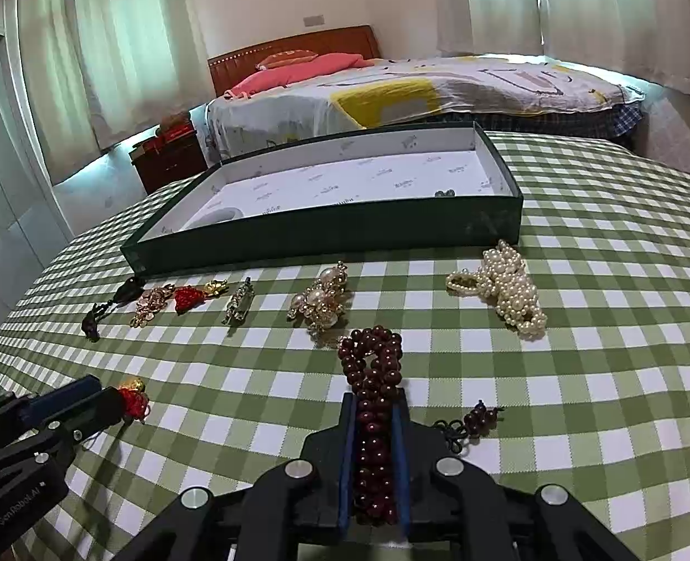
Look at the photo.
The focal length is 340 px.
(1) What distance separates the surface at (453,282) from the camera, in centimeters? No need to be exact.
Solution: Approximately 18 centimeters
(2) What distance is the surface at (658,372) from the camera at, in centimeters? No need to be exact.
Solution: Approximately 10 centimeters
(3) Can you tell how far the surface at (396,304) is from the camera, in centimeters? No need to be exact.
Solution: Approximately 18 centimeters
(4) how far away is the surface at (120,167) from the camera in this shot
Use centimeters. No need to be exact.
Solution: Approximately 204 centimeters
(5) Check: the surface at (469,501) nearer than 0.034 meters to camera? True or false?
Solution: False
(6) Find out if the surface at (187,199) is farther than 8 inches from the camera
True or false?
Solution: True
